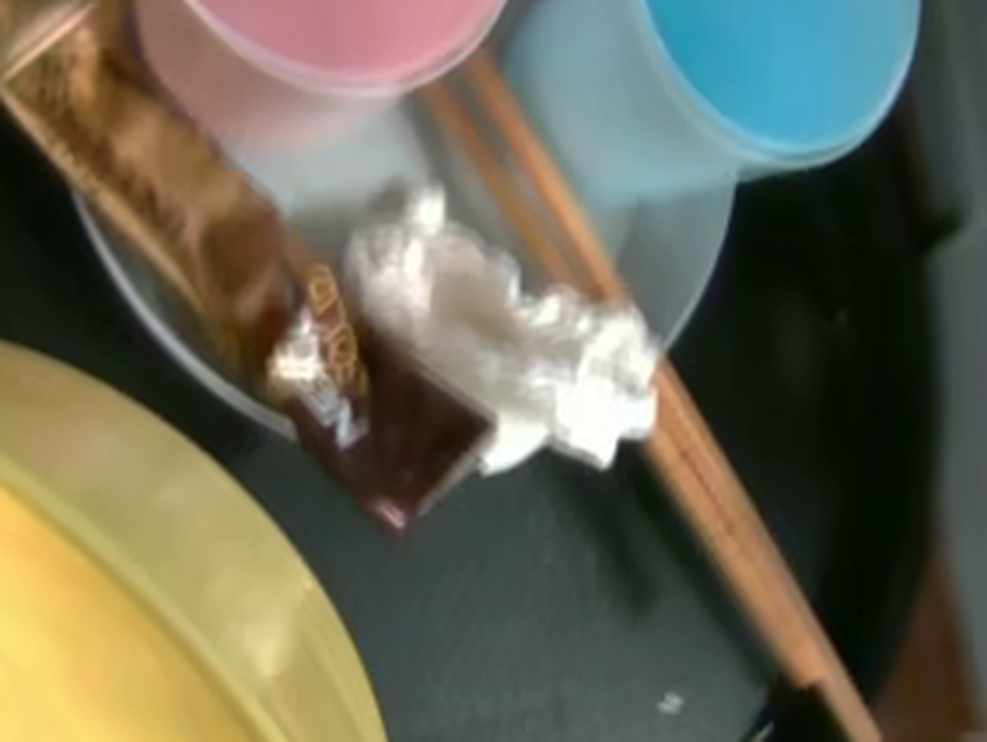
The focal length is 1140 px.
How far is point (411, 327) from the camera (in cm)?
27.4
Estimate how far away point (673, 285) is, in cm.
32.4
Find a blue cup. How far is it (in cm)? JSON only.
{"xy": [712, 47], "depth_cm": 28.5}
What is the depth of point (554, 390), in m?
0.266
